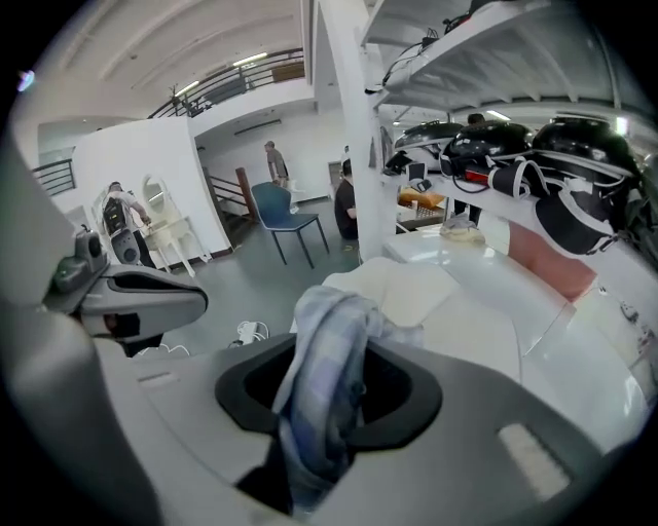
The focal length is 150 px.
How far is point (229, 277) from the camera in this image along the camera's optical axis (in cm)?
151.1

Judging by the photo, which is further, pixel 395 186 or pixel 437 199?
pixel 437 199

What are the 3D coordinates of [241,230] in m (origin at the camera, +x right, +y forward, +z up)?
(-1.790, 2.762, 0.554)

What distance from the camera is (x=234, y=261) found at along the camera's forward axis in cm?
182.3

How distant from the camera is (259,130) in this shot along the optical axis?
113.91 inches

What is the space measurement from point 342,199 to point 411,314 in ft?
4.074

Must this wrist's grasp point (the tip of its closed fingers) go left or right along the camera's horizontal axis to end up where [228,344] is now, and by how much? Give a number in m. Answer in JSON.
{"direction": "left", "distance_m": 0.669}

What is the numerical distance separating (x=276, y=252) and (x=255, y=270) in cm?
38.2

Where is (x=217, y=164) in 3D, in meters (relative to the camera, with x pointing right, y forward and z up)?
(-2.916, 3.040, 2.391)

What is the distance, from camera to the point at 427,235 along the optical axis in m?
0.926

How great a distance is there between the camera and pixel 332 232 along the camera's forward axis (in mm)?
2059

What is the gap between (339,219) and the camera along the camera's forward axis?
1.634 meters

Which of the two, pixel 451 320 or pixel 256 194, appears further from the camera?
pixel 256 194

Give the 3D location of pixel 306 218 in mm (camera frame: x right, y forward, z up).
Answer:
(-228, 1363, 367)

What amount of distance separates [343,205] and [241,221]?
267.6 centimetres

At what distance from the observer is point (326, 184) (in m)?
3.959

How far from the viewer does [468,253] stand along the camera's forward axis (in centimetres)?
68.7

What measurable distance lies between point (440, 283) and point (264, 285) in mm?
1311

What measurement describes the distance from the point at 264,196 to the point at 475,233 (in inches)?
64.20

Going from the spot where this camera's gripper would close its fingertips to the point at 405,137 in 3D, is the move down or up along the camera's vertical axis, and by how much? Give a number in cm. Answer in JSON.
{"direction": "up", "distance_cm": 60.1}

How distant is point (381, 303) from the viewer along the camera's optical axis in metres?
0.563

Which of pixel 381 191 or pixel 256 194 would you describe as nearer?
pixel 381 191

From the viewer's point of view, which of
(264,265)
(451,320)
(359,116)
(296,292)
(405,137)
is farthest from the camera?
(264,265)

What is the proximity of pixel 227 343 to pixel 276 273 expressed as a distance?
751 mm

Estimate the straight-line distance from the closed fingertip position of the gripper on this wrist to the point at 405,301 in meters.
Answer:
0.446

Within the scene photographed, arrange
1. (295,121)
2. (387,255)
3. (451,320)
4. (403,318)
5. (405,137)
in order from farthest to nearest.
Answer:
(295,121) → (387,255) → (405,137) → (403,318) → (451,320)

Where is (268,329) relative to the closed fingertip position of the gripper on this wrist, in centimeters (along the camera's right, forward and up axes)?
(-40.1, 79.9, -40.3)
